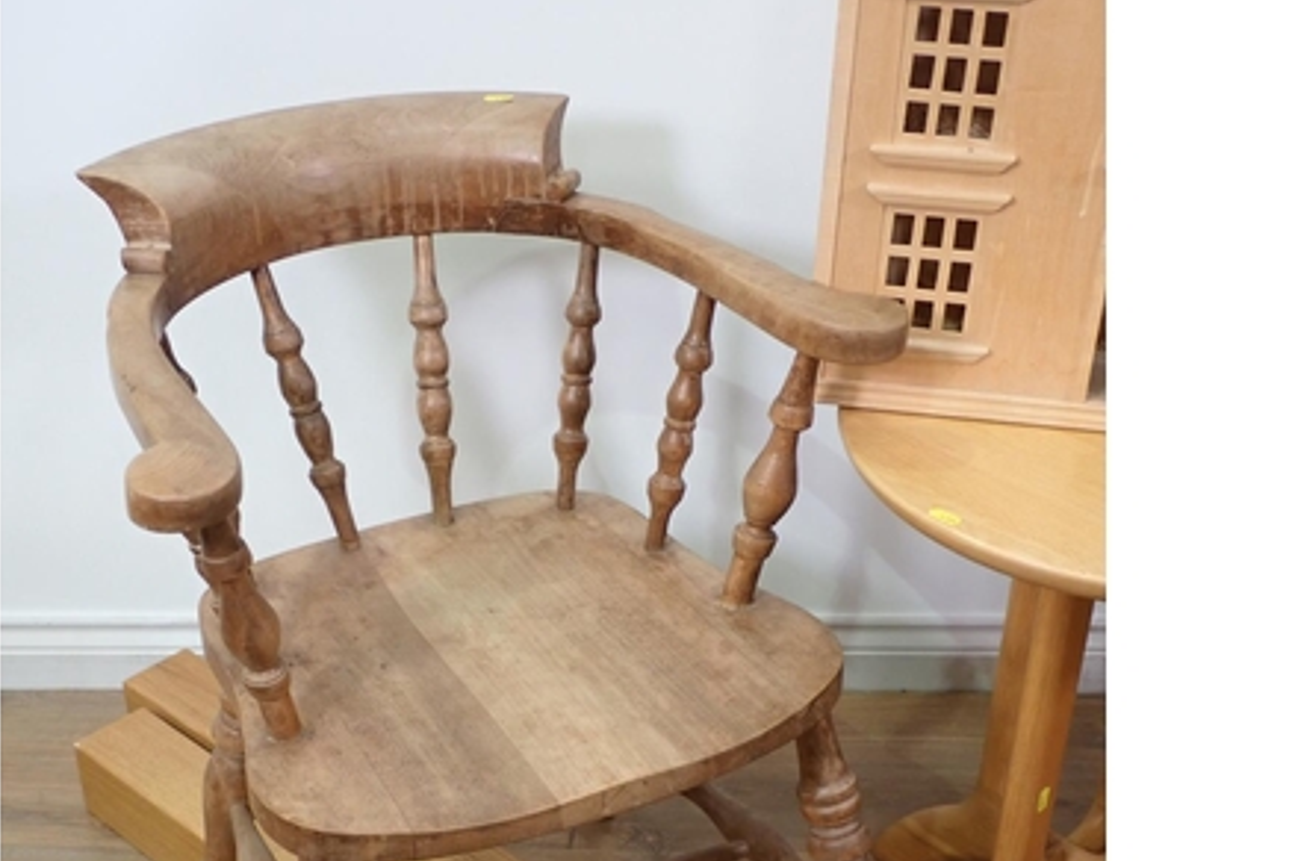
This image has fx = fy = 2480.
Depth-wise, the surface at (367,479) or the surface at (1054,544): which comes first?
the surface at (1054,544)

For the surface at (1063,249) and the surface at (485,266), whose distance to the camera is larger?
the surface at (485,266)

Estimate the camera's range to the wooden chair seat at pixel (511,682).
about 1.81 meters

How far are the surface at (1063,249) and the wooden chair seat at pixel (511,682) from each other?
about 0.51 meters

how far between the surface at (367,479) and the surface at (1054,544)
about 0.87 meters

